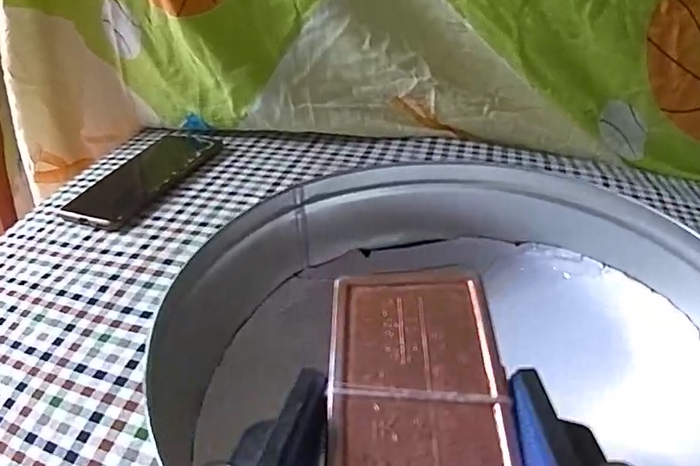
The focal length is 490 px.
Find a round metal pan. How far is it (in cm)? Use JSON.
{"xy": [240, 288], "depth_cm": 22.7}
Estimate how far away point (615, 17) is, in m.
0.372
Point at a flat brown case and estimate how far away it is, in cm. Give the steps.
Position in the image: (420, 392)
Edges: (328, 417), (508, 404)
Span in pixels = sqrt((508 - 328)^2 + (417 - 404)^2) = 180 px
Actual span: about 4.1 cm
Depth = focal length * actual span / span in pixels = 490 * 4.1 / 180 = 11.2 cm
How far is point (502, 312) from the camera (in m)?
0.262
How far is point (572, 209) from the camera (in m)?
0.281
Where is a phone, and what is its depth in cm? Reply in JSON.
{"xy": [143, 180], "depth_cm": 35.9}
